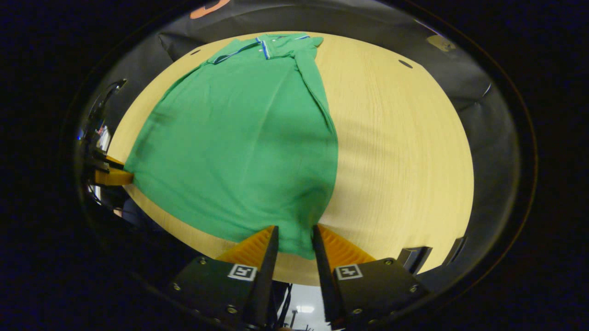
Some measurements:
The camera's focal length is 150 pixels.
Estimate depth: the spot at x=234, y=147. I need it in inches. around 6.2 inches
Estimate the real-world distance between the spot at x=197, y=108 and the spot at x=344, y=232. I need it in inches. around 11.0 inches
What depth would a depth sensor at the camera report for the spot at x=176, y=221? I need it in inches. around 5.5 inches
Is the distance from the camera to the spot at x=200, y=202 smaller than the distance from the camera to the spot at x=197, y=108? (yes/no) yes
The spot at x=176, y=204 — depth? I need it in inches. around 5.5 inches
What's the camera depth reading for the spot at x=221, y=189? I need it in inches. around 5.7 inches
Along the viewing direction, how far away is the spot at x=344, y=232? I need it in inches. around 5.2 inches
